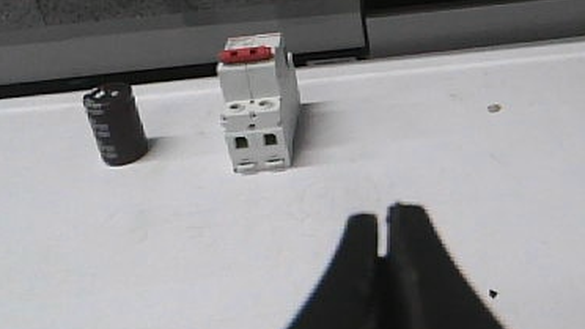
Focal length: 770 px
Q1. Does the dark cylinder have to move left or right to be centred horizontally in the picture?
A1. right

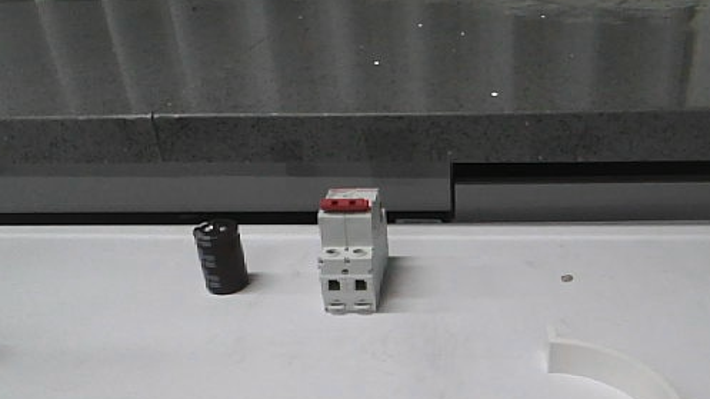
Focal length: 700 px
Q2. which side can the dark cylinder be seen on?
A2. left

